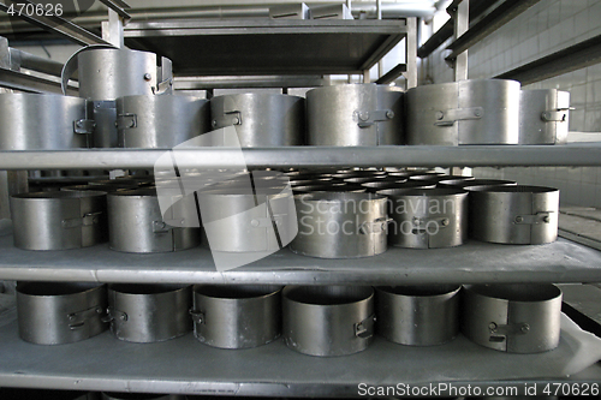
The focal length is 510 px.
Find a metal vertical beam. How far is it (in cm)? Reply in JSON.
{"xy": [411, 53], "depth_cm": 185.2}
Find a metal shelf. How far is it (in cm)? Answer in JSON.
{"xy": [266, 46], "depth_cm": 198.5}
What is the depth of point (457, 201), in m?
1.363
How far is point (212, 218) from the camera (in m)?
1.331
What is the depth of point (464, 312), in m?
1.409
